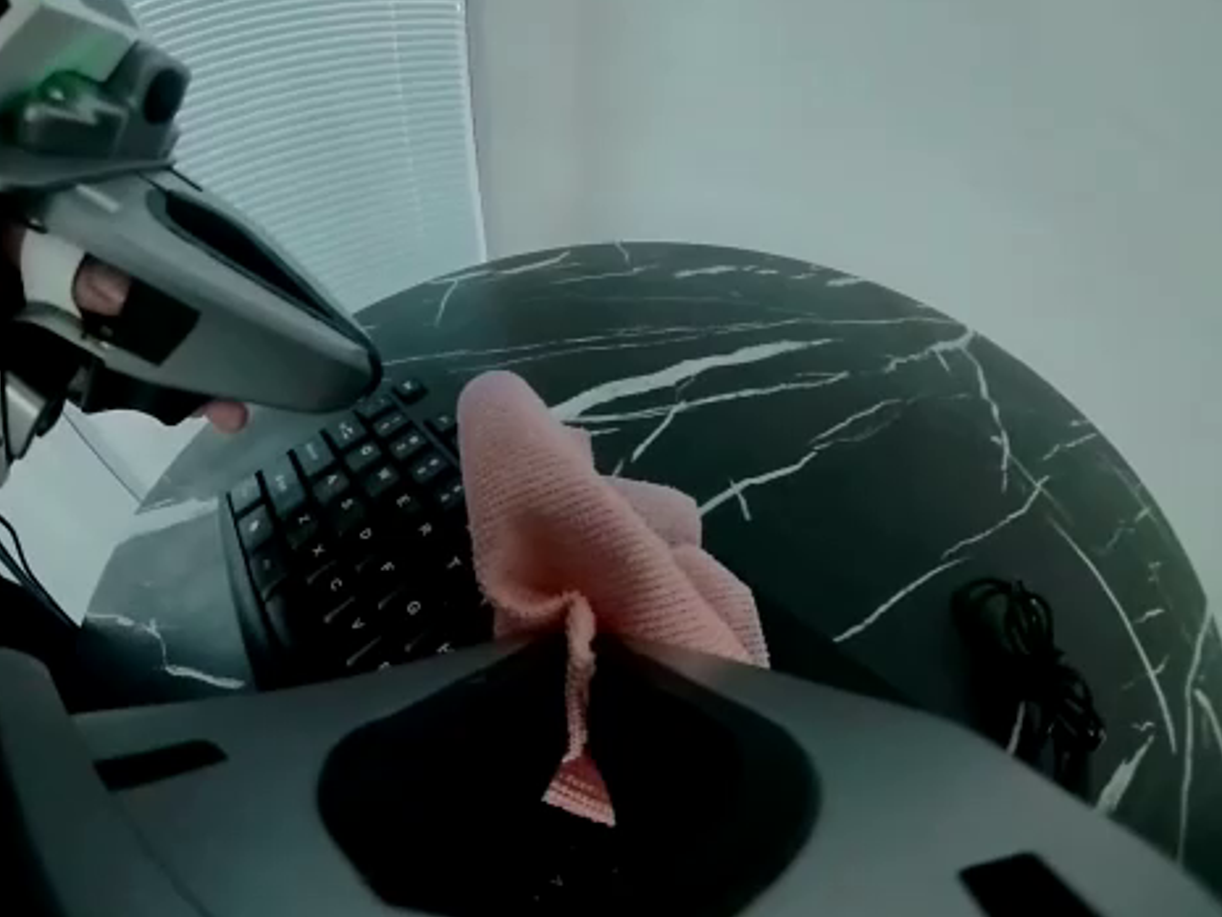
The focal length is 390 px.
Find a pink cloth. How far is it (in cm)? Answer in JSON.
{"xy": [587, 553], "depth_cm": 11.2}
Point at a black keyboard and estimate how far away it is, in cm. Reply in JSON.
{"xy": [356, 558], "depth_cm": 13.3}
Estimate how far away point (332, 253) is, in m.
0.74
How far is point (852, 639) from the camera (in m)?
0.13
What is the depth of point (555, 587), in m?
0.11
